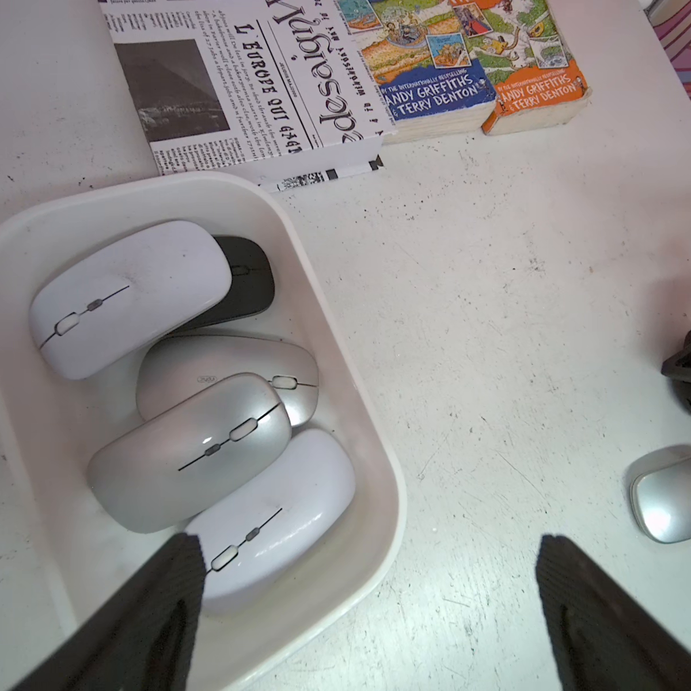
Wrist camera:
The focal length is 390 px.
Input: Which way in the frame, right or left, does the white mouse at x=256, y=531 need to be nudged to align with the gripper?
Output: right
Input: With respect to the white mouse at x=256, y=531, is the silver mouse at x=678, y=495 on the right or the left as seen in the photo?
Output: right
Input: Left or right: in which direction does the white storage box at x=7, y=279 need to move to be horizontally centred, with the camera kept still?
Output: right
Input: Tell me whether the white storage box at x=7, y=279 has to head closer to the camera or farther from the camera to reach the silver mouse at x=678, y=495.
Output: farther
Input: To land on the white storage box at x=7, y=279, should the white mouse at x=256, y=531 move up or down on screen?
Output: up
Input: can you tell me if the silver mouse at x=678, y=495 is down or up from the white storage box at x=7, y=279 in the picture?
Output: down
